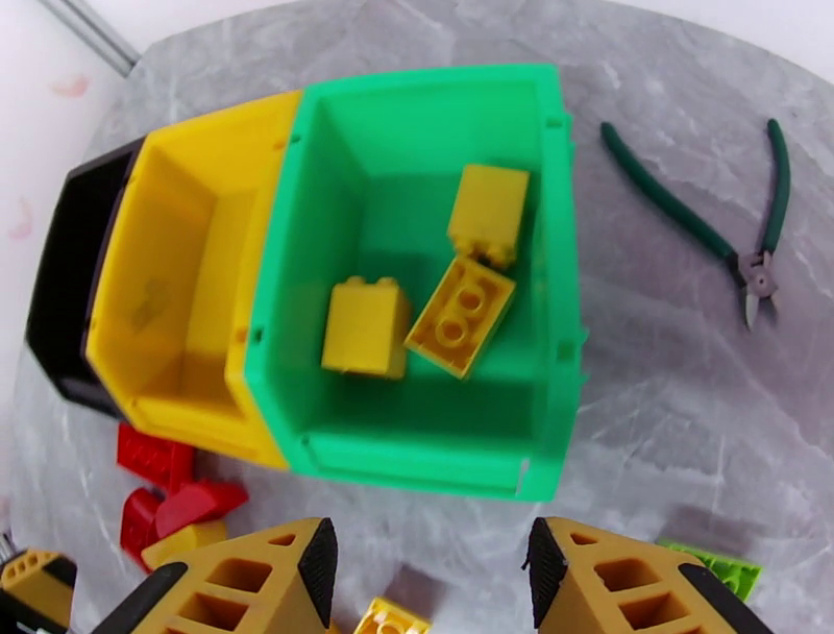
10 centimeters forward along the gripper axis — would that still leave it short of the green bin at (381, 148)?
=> yes
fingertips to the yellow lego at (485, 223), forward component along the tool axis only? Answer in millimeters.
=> Around 138 millimeters to go.
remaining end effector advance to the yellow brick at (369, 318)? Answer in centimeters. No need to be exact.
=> Roughly 12 centimeters ahead of the tips.
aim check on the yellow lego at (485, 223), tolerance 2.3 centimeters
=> no
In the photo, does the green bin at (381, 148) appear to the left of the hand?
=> yes
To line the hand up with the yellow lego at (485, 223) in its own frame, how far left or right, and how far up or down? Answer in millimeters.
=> Move the gripper 24 millimeters right and 33 millimeters up.
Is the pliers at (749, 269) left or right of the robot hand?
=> Confirmed: right.
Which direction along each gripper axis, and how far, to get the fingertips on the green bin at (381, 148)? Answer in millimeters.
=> Measured from the fingertips in the gripper's frame, the green bin at (381, 148) lies 27 millimeters left, 64 millimeters up and 183 millimeters forward.
